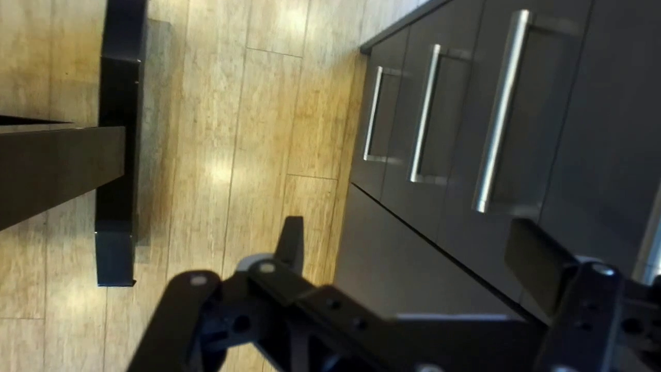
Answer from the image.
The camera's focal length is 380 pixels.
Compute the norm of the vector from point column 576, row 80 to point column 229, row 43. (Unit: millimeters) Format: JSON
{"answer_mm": 802}
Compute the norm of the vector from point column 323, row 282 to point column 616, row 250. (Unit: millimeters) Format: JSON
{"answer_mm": 885}
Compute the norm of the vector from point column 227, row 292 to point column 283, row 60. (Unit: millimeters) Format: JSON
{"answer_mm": 906}
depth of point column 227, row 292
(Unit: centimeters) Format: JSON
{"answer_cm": 11.1}
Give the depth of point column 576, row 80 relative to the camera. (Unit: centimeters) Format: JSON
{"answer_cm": 29.0}
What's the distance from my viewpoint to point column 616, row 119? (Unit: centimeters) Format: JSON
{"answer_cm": 25.3}
